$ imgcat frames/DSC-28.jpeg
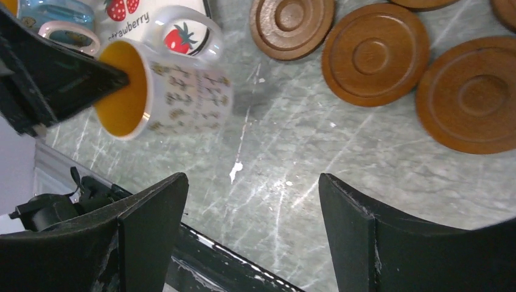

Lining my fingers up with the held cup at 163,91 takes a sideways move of 3.0 in left.
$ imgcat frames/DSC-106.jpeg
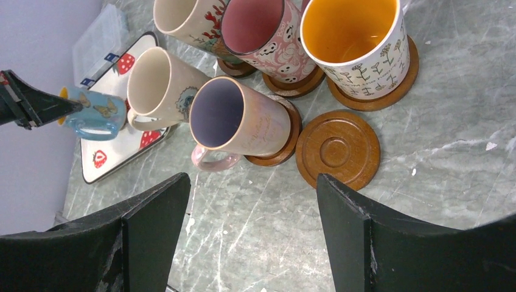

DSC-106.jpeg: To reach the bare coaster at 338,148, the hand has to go right.
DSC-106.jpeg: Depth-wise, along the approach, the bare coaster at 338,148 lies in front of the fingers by 5.4 in.
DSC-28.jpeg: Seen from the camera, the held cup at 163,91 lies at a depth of 8.5 in.
